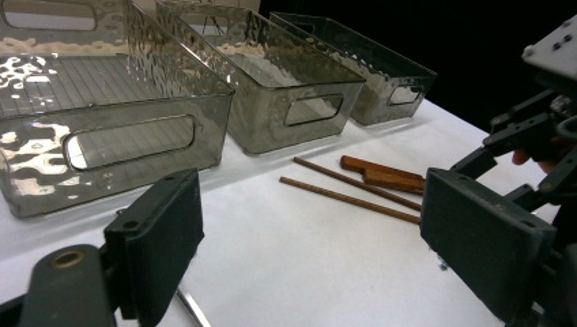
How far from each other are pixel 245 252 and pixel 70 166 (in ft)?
0.412

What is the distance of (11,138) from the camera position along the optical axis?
0.507 ft

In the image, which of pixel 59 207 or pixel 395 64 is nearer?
pixel 59 207

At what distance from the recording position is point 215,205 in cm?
23.9

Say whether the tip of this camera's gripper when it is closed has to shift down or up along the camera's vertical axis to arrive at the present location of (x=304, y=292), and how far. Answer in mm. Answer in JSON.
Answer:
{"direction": "down", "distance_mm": 79}

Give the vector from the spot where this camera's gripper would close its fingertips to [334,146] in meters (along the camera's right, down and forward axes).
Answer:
(0.046, -0.029, 0.246)

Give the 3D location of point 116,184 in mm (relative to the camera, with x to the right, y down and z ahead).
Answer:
(-125, 15, 213)

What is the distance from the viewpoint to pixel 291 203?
26.3cm

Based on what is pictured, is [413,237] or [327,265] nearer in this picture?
[327,265]

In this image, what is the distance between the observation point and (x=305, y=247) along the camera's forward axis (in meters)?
0.229

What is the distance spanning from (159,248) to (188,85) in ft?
0.810

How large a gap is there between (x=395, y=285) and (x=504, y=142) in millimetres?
156

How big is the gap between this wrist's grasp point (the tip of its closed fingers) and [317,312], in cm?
11.7

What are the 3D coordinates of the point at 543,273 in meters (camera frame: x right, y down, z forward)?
(0.056, 0.024, 0.064)

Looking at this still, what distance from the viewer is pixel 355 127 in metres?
0.419

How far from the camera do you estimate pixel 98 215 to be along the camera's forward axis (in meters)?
0.202

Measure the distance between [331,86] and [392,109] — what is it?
0.168 meters

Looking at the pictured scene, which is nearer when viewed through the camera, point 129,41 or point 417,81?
point 129,41

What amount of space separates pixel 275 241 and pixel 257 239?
0.045ft

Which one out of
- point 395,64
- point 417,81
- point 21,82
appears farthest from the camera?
point 395,64

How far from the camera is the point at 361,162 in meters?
0.328

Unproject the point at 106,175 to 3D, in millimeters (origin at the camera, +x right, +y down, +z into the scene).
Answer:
(-126, 8, 203)

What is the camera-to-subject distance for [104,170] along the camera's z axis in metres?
0.200

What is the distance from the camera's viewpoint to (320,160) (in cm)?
32.9

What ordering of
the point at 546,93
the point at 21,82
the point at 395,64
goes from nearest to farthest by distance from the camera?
the point at 546,93 < the point at 21,82 < the point at 395,64

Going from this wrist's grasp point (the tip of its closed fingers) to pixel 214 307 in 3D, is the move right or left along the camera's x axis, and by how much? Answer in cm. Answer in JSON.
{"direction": "left", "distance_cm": 5.4}

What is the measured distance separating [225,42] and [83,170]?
36.5cm
